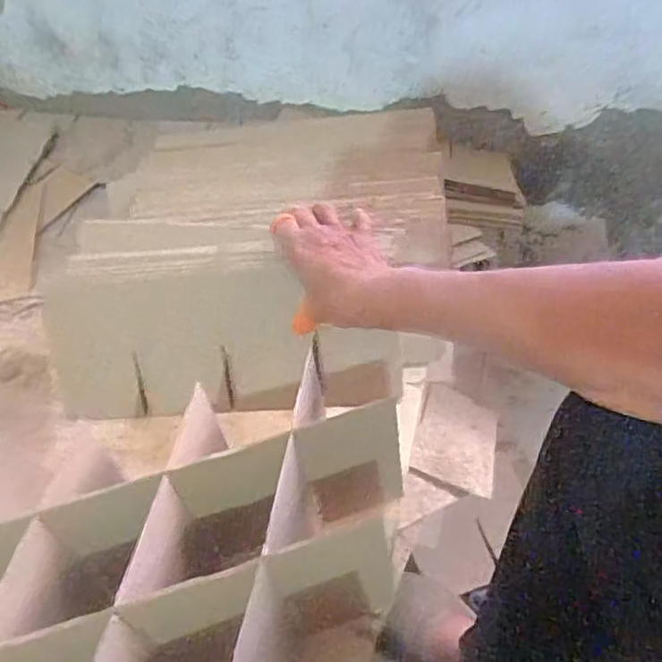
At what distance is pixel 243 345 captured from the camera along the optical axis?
561 mm

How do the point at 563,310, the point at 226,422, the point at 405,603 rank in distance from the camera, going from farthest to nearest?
1. the point at 405,603
2. the point at 226,422
3. the point at 563,310

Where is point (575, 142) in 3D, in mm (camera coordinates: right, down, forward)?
(334, -257, 844)

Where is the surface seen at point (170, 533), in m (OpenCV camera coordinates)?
(-0.105, 0.133, 0.405)

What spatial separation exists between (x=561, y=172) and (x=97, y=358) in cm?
67.4

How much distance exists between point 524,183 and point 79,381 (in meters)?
0.67

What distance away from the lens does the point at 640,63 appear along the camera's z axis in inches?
29.79

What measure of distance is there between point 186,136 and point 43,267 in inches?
9.00

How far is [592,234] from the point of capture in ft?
3.12

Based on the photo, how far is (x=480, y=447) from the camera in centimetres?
66.2

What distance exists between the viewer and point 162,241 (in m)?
0.59

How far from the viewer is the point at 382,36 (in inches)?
31.11

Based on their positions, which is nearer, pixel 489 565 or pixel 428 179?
pixel 428 179

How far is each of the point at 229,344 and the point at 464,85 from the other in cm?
49.8

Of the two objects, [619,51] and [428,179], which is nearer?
[428,179]

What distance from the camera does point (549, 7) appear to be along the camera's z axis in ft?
2.43

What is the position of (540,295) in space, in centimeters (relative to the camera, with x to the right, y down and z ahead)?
(13.0, -2.2, 38.2)

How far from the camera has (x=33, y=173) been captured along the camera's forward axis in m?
0.81

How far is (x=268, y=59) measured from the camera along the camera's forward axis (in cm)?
82.2

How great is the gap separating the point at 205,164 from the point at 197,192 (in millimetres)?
43

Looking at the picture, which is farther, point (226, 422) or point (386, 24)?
point (386, 24)

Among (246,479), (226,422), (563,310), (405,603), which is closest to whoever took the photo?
(563,310)

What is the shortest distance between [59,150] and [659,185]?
2.751ft
